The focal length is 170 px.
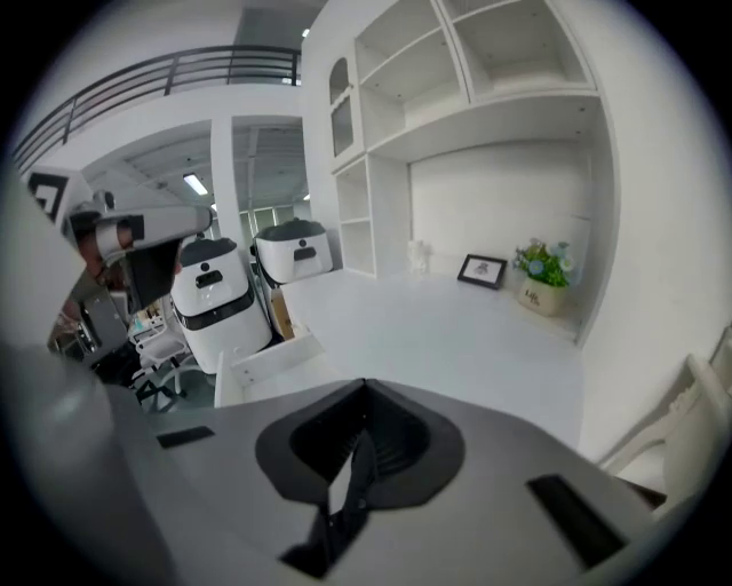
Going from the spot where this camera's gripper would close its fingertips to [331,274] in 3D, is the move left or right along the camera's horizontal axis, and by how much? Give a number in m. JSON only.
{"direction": "left", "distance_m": 0.190}

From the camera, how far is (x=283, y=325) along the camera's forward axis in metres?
0.954

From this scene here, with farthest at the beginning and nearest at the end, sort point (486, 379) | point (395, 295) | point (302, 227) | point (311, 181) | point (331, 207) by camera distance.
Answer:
1. point (311, 181)
2. point (331, 207)
3. point (302, 227)
4. point (395, 295)
5. point (486, 379)

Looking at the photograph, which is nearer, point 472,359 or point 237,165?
point 472,359

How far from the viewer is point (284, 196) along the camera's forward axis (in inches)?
153.50

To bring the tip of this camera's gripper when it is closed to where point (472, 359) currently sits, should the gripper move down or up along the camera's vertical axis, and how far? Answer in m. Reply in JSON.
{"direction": "down", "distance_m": 0.066}

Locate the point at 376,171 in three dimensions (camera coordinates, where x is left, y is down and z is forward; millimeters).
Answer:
(-34, -481, 591)

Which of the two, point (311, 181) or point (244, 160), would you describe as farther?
point (244, 160)

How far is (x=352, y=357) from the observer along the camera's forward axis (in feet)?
1.043

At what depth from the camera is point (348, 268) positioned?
0.939m

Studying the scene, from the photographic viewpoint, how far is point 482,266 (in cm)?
54.9

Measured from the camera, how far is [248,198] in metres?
3.459

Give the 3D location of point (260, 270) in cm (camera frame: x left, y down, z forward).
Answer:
(85.2, -18.3, 122.8)

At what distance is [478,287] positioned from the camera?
53.0 centimetres

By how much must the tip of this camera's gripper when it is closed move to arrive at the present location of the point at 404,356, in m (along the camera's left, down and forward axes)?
(-0.074, 0.064, 0.200)

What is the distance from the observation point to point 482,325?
1.155 ft

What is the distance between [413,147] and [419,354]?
67.2cm

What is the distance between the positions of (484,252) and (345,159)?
682 mm

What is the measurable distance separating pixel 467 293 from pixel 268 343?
4.688 feet

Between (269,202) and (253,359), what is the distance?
15.573 ft

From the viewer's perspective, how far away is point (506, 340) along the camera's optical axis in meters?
0.294

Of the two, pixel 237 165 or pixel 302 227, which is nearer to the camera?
pixel 302 227

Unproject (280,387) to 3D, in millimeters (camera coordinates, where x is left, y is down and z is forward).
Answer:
(227, 243, 389)

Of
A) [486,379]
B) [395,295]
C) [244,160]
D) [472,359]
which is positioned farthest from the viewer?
[244,160]

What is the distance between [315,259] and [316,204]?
802 mm

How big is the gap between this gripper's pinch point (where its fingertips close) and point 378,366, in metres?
0.200

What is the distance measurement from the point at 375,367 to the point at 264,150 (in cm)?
360.0
